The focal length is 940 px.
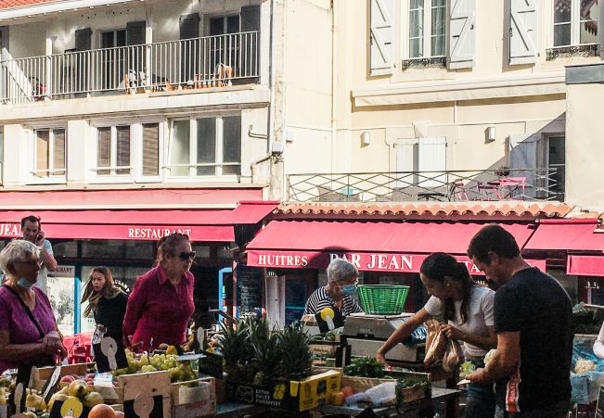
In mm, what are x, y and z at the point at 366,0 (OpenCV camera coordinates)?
(1274, -4202, 19111)

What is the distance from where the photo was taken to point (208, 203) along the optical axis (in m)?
18.7

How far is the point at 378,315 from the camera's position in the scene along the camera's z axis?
7240 mm

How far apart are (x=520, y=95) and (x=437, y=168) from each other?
197cm

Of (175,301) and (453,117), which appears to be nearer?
(175,301)

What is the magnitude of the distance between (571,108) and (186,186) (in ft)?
25.6

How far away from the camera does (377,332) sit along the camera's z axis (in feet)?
23.2

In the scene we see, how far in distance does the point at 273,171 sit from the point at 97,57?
18.5 feet

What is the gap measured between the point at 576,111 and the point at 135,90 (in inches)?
369

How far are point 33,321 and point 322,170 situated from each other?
1370 cm

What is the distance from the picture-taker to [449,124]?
703 inches

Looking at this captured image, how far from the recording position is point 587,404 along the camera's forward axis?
924 cm

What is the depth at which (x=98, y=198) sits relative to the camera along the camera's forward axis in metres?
20.3

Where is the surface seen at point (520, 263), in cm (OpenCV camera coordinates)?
(111, 28, 489)

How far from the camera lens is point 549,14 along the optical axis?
56.5 ft

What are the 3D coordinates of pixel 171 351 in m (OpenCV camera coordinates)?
(-0.76, 0.83, 5.43)

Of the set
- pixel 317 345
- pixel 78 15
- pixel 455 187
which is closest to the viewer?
pixel 317 345

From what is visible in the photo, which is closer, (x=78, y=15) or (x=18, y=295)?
(x=18, y=295)

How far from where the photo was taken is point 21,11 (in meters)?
21.3

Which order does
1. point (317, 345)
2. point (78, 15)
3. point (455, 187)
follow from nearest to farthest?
1. point (317, 345)
2. point (455, 187)
3. point (78, 15)

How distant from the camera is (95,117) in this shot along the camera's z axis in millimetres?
20532

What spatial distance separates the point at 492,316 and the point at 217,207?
509 inches

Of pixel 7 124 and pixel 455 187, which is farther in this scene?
pixel 7 124
